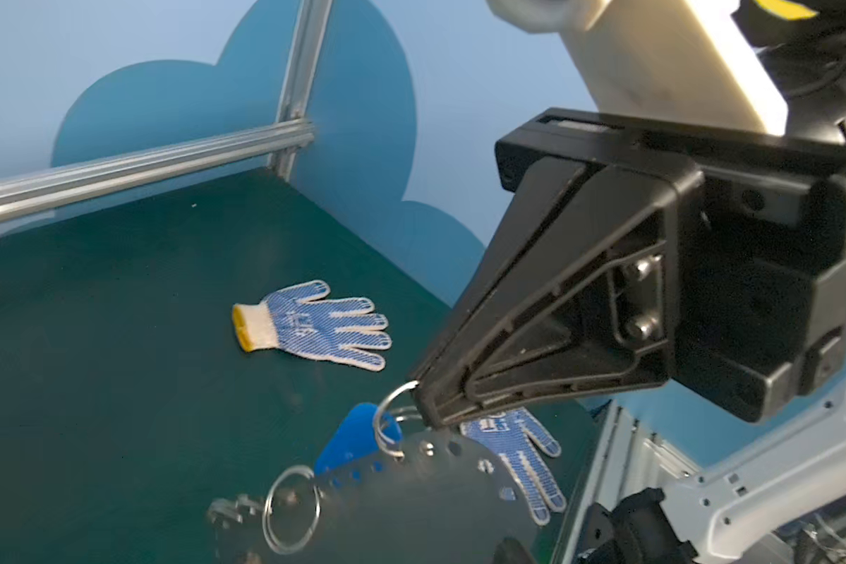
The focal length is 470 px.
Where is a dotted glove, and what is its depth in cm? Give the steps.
Pixel: (304, 324)
Opposite edges: (233, 307), (384, 331)
Apparent span = √((384 − 233)² + (331 − 307)²) = 153 px
True span ≈ 21.3 cm
Distance from the camera = focal length × true span ÷ apparent span = 470 × 21.3 ÷ 153 = 65.4 cm
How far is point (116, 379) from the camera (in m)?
0.500
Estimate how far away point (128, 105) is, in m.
0.622
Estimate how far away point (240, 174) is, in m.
0.846
